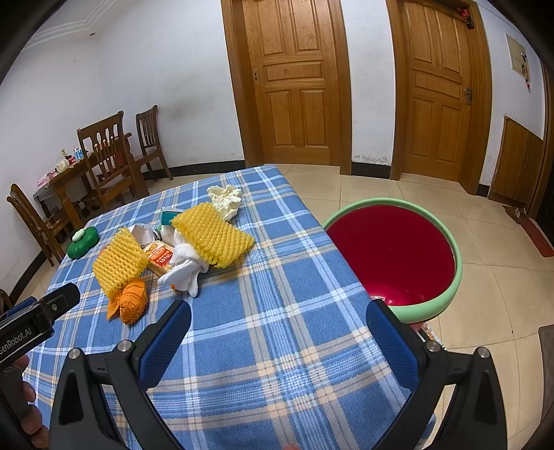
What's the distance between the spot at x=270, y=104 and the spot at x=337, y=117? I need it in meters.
0.6 m
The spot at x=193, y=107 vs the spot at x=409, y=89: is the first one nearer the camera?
no
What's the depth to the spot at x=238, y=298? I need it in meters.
0.2 m
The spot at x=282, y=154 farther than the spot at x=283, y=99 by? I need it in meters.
0.4 m
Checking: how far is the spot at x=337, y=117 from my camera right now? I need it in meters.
1.6 m
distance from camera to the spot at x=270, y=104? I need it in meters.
1.7 m
